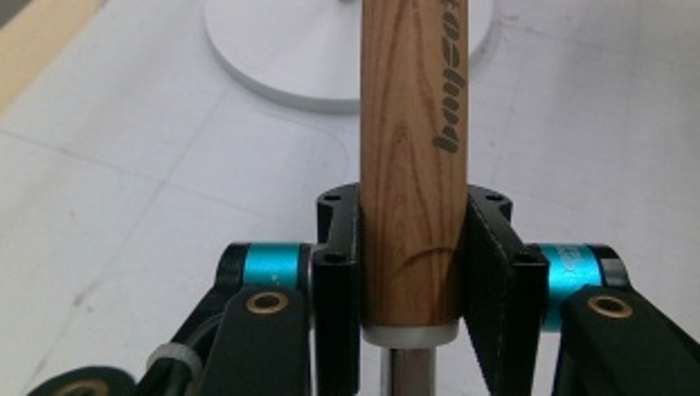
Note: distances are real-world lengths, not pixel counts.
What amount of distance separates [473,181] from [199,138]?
168mm

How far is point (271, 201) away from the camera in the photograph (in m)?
0.28

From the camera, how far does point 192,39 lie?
35.2cm

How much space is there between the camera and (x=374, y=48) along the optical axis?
0.09 metres

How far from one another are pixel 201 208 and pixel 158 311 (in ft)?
0.20

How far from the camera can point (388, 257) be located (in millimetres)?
91

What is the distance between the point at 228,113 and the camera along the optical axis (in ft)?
1.03

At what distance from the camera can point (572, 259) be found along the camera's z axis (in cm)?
7.9

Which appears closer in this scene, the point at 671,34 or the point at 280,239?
the point at 280,239

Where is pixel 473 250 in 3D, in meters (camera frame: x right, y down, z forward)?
(0.023, 0.010, 0.090)

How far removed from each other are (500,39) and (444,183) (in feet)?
0.95

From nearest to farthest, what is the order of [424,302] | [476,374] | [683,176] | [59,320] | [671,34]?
1. [424,302]
2. [476,374]
3. [59,320]
4. [683,176]
5. [671,34]

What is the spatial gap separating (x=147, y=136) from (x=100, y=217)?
2.34 inches

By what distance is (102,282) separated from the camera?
0.842 ft

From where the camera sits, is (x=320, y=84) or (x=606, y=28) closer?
(x=320, y=84)

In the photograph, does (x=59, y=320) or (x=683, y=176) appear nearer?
(x=59, y=320)

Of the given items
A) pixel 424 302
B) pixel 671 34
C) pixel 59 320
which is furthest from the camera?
pixel 671 34

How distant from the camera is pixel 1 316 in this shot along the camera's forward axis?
0.816 feet

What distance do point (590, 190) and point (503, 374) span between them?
23.1 cm

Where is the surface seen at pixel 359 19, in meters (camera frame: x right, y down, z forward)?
(0.007, -0.125, 0.342)

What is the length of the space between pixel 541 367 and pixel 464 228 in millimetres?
166

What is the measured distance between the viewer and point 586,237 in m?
0.26

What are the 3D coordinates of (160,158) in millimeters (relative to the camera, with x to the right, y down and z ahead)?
(-114, -24, 297)
